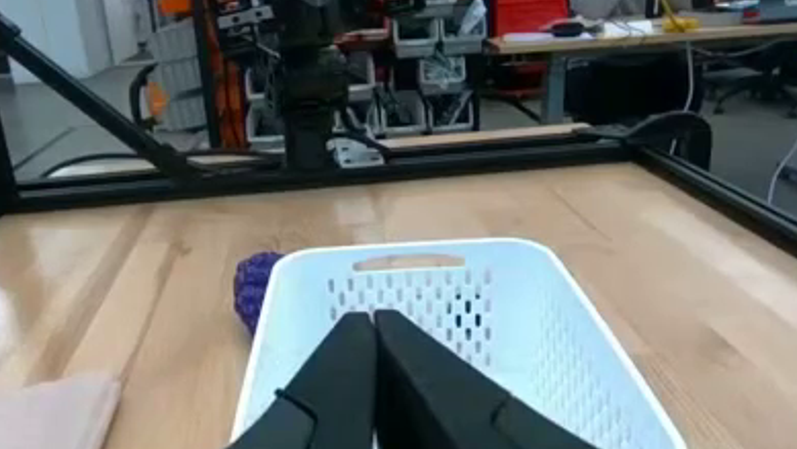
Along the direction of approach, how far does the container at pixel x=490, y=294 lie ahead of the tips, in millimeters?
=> ~229 millimeters
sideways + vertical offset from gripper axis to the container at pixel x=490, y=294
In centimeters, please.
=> 9.0 centimeters right and 10.7 centimeters down
